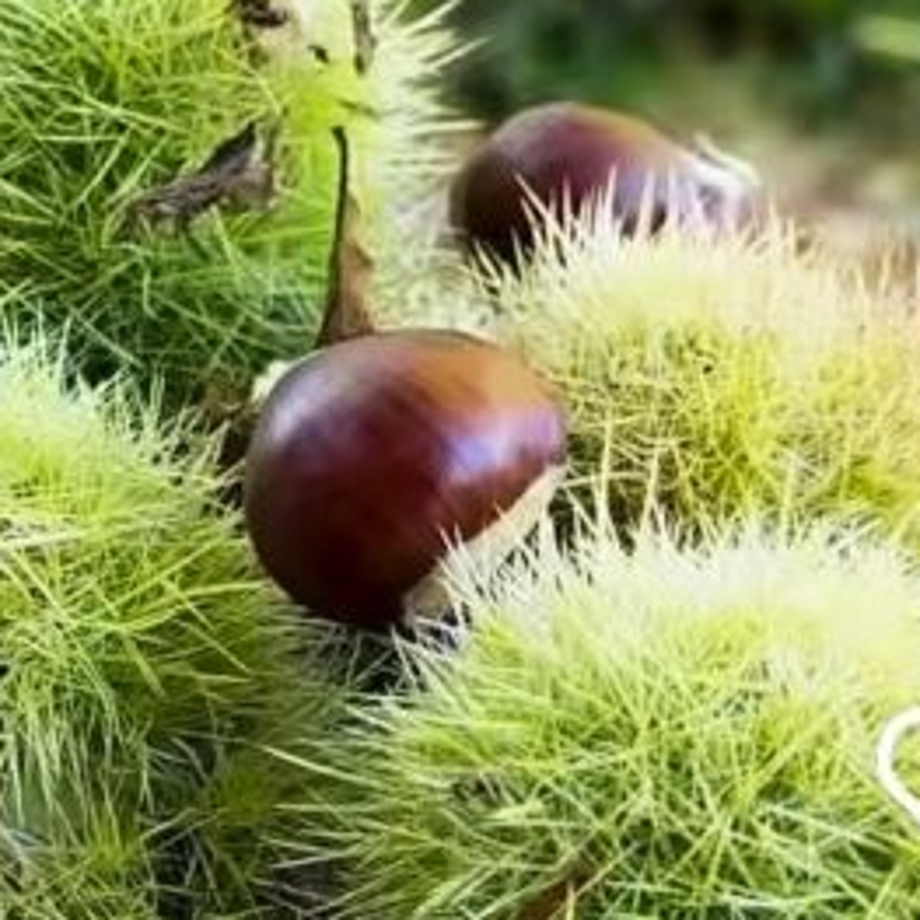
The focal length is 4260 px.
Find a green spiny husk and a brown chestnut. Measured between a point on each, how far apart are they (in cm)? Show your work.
Green spiny husk: at (92, 92), depth: about 39.9 cm
Brown chestnut: at (397, 470), depth: about 34.8 cm
Difference across the image: about 3.9 cm
Depth difference = 39.9 - 34.8 = 5.1 cm
Distance = sqrt(difference across the image^2 + depth difference^2) = sqrt(3.9^2 + 5.1^2) = 6.4 cm
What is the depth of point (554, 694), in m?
0.339
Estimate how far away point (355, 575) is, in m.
0.351
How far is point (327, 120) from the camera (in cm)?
40.2
